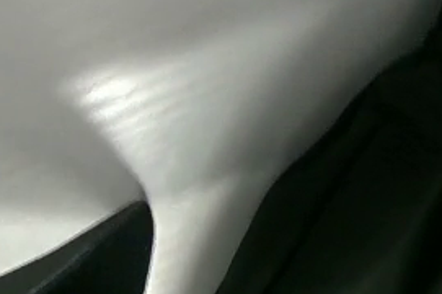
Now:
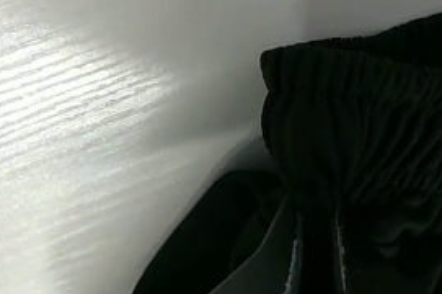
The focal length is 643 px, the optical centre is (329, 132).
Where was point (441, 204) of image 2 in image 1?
moved
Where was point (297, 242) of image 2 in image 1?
on the gripper
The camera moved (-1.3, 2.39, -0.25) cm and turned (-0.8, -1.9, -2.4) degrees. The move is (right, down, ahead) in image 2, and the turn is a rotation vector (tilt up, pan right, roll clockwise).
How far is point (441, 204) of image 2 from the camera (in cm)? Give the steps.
Match in image 1: it moved, so can't triangulate
Depth ≈ 16.5 cm
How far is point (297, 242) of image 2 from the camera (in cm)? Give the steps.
Match in image 1: it moves with the camera, so can't triangulate
Depth ≈ 11.3 cm
